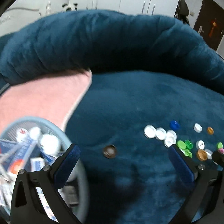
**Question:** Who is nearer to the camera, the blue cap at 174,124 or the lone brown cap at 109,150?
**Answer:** lone brown cap

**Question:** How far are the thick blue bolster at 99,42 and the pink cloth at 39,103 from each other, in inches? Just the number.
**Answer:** 11.8

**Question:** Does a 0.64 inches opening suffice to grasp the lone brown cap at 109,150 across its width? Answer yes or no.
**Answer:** No

